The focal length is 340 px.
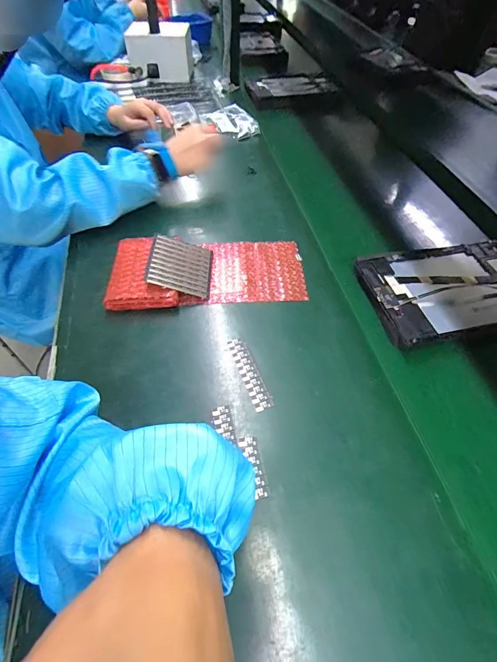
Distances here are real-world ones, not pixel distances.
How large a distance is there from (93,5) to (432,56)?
96.3cm

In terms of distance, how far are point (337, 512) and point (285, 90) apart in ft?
3.128

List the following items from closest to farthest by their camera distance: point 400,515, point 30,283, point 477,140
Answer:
point 400,515
point 30,283
point 477,140

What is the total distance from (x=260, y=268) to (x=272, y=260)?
0.077ft

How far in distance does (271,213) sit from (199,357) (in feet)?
1.145

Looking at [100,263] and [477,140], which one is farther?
[477,140]

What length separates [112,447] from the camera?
0.555ft

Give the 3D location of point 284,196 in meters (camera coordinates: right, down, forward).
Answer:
(0.066, -0.249, 0.622)

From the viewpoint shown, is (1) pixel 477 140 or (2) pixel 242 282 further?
(1) pixel 477 140

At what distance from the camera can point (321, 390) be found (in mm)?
383

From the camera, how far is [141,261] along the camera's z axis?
47.2cm

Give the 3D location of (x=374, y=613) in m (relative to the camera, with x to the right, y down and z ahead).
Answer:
(0.101, 0.226, 0.269)

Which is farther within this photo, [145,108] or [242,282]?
[145,108]

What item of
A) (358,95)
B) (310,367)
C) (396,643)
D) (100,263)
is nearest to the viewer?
(396,643)

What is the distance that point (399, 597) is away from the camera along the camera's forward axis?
27.5 cm

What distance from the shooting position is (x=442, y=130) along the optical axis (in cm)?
102.1

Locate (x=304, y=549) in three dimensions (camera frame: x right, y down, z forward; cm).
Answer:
(4.9, 19.4, 29.8)

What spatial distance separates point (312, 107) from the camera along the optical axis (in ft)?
2.809

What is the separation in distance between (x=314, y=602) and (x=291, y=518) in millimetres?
63

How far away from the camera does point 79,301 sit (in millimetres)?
461

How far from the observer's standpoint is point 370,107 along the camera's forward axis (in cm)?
110.2

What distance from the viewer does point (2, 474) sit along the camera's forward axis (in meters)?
0.212

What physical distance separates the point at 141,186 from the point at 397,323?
42.4 cm
